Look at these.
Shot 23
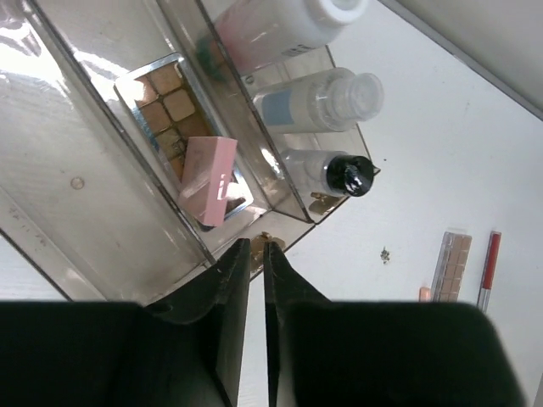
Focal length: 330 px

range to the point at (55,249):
22.8 cm.
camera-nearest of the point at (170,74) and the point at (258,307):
The point at (170,74).
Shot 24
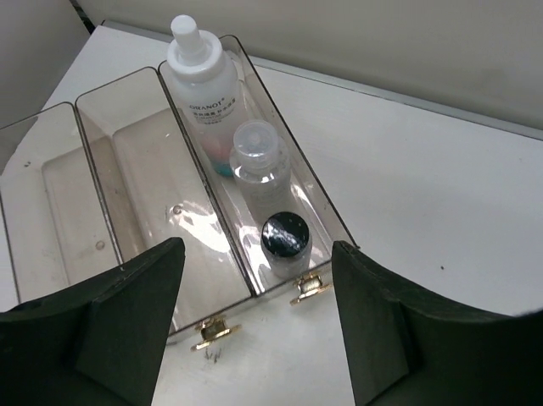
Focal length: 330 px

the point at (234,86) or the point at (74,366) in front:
The point at (74,366).
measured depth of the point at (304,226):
20.2 cm.
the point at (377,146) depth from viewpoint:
31.7 cm.
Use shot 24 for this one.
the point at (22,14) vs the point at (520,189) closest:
The point at (520,189).
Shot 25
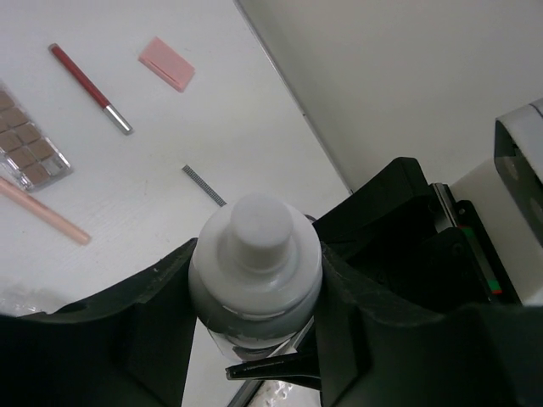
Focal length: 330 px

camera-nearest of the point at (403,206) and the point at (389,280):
The point at (403,206).
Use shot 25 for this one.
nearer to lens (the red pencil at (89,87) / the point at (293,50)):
The red pencil at (89,87).
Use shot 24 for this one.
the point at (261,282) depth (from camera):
28.1 cm.
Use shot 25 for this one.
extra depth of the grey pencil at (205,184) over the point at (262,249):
39.8 cm.
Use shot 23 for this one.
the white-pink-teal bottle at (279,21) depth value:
16.2 cm.
